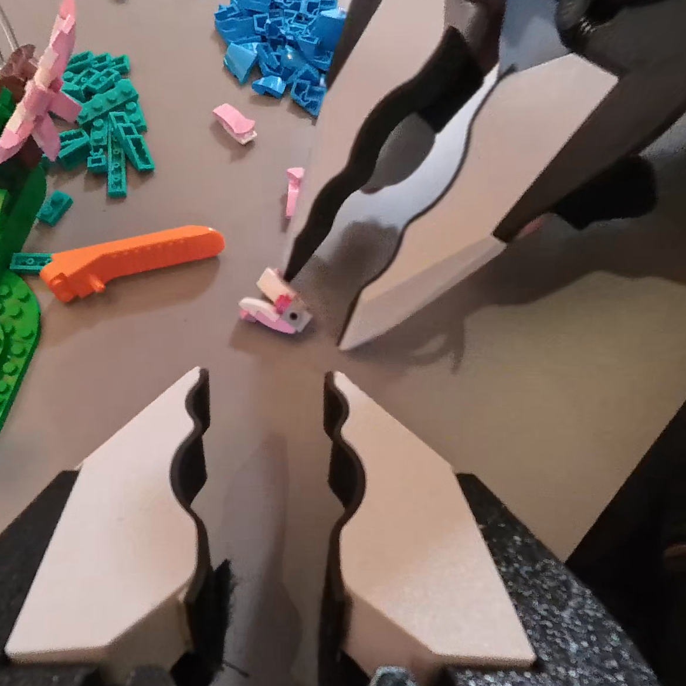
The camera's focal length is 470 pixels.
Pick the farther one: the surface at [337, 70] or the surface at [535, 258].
the surface at [535, 258]

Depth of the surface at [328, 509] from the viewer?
around 16.2 cm

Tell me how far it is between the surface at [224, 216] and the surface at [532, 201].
around 12.6 cm

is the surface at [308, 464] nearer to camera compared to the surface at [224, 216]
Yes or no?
yes

